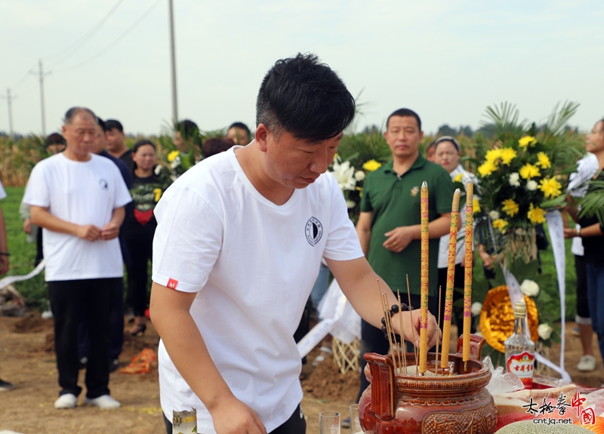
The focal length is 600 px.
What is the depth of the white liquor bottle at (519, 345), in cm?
202.3
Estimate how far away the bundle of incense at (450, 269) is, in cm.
133.8
